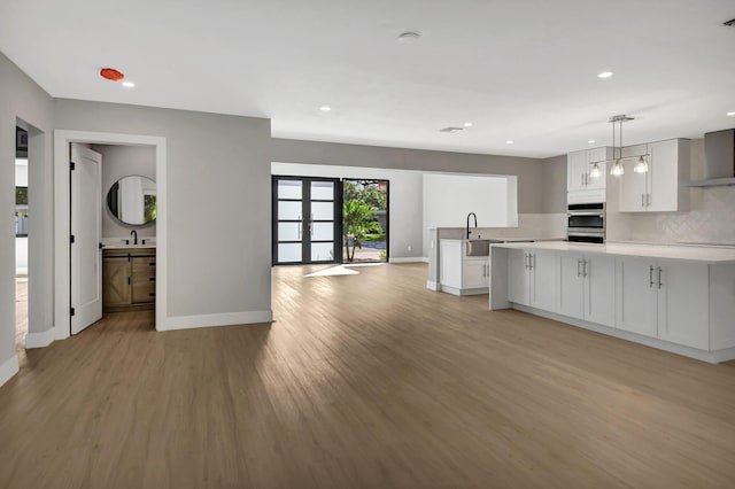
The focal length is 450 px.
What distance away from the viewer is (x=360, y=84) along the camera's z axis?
4141 mm

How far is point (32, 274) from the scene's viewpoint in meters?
4.17

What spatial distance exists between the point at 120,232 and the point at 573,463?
5.92 meters

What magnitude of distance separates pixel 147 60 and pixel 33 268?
228cm

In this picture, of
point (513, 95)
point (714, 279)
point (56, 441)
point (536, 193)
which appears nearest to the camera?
point (56, 441)

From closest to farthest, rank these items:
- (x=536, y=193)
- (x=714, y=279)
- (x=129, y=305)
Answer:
(x=714, y=279) → (x=129, y=305) → (x=536, y=193)

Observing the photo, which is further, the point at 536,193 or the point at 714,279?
the point at 536,193

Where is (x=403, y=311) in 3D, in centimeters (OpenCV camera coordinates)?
(47, 87, 586)

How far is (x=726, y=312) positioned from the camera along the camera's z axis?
3.73 m

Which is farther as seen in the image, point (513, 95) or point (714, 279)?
point (513, 95)

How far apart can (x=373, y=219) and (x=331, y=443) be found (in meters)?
10.5

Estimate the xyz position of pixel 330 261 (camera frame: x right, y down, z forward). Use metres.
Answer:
(-1.02, 0.46, 12.37)

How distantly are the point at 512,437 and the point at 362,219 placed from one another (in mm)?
10282

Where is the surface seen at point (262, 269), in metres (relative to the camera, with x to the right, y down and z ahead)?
(-1.24, 0.29, 5.31)

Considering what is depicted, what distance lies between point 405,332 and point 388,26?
2.99 metres

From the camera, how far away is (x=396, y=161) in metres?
7.48

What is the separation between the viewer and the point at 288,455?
7.37 feet

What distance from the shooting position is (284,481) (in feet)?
6.63

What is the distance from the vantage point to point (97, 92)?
430 cm

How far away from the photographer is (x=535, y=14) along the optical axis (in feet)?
8.94

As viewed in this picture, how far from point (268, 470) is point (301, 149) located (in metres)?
5.37

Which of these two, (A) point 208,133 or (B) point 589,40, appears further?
(A) point 208,133

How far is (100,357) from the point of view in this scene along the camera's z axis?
391 cm
